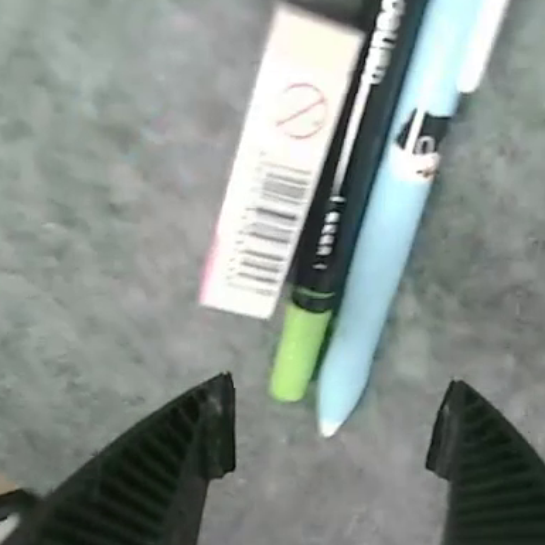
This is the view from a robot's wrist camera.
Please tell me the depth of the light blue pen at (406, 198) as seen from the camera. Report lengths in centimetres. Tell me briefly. The distance between the lens and the light blue pen at (406, 198) is 13 centimetres.
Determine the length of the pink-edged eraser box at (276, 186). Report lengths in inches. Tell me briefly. The longest visible dimension of the pink-edged eraser box at (276, 186) is 2 inches.
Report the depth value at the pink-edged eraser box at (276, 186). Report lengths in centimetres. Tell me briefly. From the viewpoint of this photo, the pink-edged eraser box at (276, 186) is 12 centimetres away.
